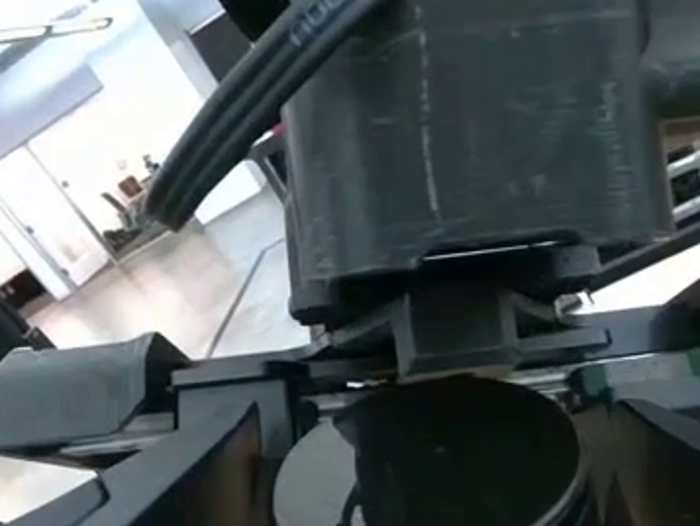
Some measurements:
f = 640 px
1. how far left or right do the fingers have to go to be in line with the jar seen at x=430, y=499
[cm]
left 0.3 cm
